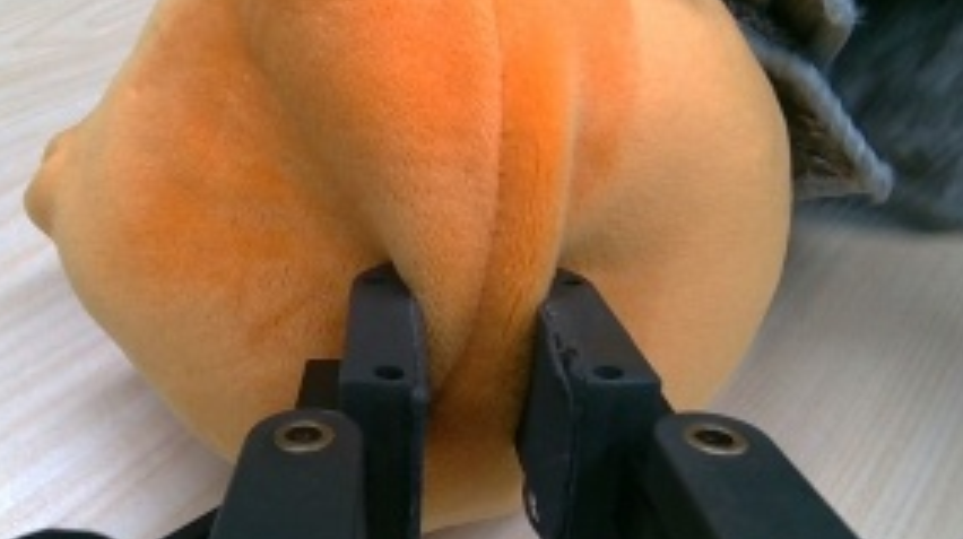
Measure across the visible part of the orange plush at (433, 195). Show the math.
Actual size: about 11.6 cm
Opposite edges: (161, 2), (711, 392)
Apparent size = sqrt((711 - 161)^2 + (392 - 2)^2) = 674 px
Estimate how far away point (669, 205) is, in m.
0.105
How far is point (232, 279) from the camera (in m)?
0.105
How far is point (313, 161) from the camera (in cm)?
9.7
